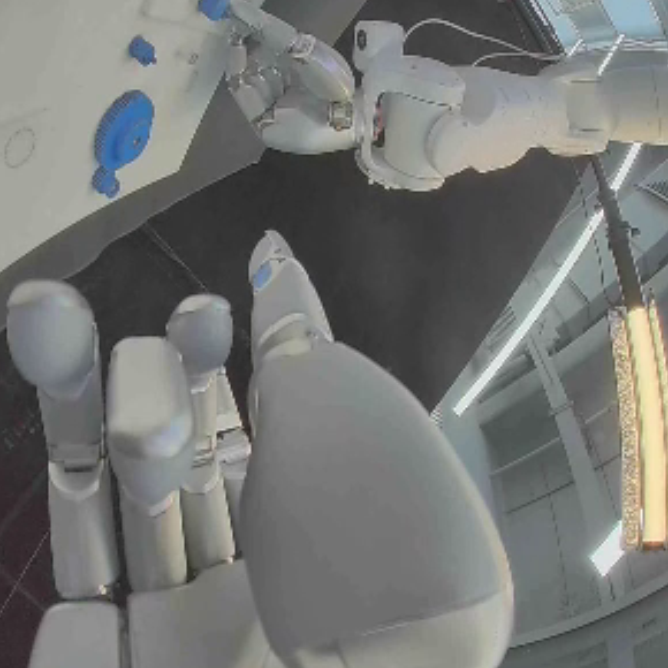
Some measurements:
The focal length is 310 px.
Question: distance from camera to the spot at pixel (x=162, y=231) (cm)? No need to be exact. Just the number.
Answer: 81

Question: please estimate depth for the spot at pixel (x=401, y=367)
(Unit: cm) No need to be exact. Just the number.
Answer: 131

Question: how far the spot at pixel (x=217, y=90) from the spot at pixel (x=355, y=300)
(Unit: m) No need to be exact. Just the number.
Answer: 0.92

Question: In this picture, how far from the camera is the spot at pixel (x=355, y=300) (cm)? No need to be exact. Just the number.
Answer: 121

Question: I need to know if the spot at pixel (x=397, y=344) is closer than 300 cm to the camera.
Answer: Yes.

